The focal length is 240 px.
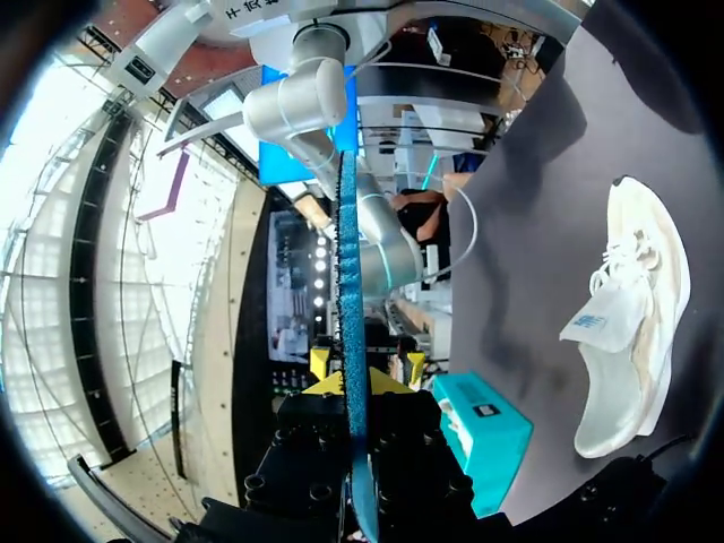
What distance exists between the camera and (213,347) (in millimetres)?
4710

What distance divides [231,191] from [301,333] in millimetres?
4142

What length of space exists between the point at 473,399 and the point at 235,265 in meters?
5.958

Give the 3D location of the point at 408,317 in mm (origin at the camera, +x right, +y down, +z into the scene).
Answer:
(922, 750, 4381)

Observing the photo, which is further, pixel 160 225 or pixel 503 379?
pixel 160 225

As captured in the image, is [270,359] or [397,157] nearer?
[397,157]

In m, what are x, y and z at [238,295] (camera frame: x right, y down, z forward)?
(-2.963, 0.452, 5.306)

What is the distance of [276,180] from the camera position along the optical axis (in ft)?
4.439

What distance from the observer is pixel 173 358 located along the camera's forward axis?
153.13 inches

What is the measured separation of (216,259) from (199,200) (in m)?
1.459

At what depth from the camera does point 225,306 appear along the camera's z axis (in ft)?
16.726

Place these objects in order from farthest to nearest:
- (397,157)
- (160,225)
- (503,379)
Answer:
1. (160,225)
2. (397,157)
3. (503,379)

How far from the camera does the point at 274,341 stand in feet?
20.483

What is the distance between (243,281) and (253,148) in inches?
133.31

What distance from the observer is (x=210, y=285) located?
15.766 feet

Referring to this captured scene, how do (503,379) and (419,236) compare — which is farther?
(419,236)

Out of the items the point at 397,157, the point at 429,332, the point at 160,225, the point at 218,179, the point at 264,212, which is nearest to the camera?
the point at 397,157

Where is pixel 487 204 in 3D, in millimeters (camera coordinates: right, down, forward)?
(365, -210, 596)

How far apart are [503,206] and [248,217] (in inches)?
245.58

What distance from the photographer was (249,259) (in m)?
5.705

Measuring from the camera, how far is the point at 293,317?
6.296 metres

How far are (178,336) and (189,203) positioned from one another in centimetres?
292.9

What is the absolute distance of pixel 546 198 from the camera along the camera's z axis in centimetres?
32.2
